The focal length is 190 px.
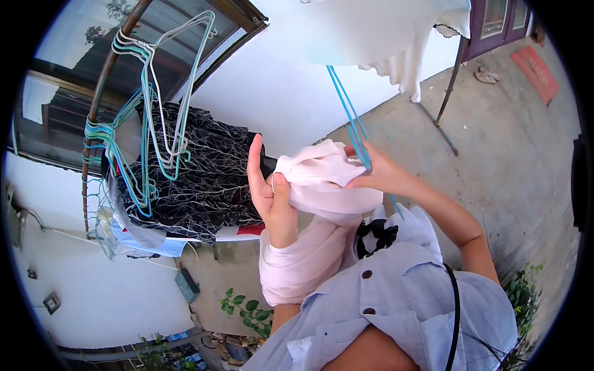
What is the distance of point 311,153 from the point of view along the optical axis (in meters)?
0.222

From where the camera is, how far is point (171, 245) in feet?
2.106

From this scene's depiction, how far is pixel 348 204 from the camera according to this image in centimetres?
35.1

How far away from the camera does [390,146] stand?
129.6 cm

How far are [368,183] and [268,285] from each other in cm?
25.6

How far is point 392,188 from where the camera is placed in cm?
27.0

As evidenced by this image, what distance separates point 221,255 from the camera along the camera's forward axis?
6.329ft

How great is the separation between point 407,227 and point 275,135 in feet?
2.877

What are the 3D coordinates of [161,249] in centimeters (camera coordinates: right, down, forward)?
(-58.4, 28.6, 63.7)

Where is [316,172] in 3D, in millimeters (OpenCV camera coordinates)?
(23, -12, 214)

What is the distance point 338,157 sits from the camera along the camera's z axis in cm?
24.1

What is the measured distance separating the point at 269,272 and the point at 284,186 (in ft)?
0.582

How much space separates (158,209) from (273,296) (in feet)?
1.113

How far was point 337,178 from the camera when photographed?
0.792 feet

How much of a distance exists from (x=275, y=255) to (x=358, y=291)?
13.7 centimetres

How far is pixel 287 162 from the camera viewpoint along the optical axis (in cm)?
21.1

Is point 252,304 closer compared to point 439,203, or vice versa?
point 439,203

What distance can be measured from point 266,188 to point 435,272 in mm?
238

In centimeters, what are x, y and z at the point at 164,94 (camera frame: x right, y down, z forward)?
(-80.2, -54.0, 85.8)
